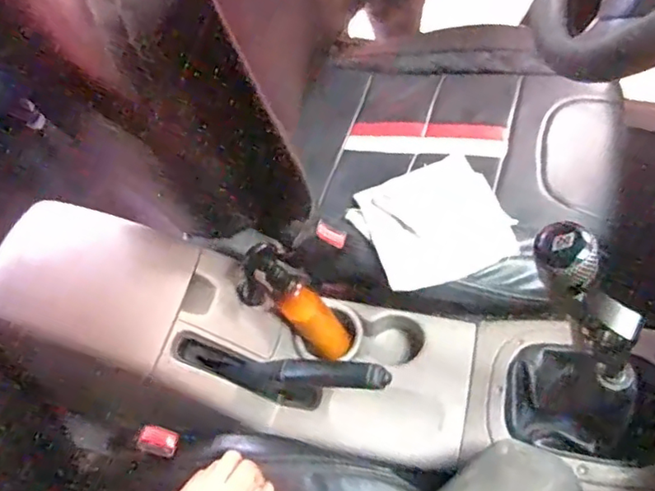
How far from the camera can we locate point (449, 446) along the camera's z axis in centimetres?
70.0

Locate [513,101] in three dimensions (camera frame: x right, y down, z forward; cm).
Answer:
(28.1, -21.7, 87.9)

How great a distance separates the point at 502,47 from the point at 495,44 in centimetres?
1.3

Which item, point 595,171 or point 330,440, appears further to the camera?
point 595,171

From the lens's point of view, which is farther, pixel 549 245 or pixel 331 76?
pixel 331 76

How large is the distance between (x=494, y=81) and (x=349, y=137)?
243 millimetres

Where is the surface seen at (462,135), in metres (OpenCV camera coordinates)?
(0.204, -0.166, 0.883)

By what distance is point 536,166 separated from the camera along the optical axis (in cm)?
80.6

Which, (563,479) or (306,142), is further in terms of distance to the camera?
(306,142)

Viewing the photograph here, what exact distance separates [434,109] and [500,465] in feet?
1.845

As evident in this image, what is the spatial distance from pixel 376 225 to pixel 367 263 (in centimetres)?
5.4

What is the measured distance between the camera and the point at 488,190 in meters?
0.795

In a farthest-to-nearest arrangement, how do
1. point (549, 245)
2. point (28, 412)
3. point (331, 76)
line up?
point (331, 76)
point (28, 412)
point (549, 245)

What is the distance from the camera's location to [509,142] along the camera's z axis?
2.748 feet

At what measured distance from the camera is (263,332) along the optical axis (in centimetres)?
75.7

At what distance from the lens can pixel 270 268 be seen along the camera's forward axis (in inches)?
28.32

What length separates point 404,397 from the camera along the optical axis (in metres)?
0.756

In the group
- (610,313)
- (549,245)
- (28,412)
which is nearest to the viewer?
(549,245)

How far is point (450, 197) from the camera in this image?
0.802 m

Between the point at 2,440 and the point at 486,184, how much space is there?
0.656m

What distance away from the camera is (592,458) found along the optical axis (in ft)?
2.030

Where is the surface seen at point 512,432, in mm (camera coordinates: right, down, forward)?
(213, 215, 673)

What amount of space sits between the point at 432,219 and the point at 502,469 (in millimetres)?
343
